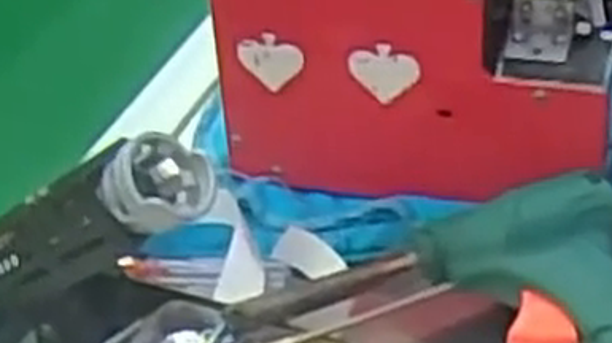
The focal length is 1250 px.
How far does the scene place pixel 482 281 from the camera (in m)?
0.53

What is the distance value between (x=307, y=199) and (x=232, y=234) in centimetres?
4.5

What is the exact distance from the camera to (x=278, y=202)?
0.61m

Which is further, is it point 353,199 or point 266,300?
point 353,199

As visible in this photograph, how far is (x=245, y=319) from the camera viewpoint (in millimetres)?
510

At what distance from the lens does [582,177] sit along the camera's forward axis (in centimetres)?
54.7

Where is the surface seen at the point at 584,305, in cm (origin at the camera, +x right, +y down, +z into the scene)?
(11.3, 5.4, 51.1)

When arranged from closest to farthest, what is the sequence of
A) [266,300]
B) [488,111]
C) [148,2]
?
1. [266,300]
2. [488,111]
3. [148,2]

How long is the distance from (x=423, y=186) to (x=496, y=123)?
0.182 ft

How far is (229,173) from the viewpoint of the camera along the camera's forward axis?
24.25 inches

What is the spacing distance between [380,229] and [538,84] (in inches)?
3.87

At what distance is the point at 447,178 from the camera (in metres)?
0.60

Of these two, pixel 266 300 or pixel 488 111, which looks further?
pixel 488 111

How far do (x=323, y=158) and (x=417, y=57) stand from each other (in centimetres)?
7.9

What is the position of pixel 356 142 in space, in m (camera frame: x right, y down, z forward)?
(0.024, -0.014, 0.600)

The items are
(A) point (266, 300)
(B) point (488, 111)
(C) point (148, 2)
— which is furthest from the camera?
(C) point (148, 2)

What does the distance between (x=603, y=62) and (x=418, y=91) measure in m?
0.08

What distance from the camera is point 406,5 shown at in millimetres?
543

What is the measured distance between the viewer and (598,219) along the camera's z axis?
21.14 inches

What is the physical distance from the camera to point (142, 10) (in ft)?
3.60

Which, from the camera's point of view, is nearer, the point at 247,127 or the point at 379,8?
the point at 379,8

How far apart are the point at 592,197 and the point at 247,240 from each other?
15.6 cm

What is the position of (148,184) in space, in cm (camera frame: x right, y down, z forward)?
(-5.9, 0.5, 46.6)
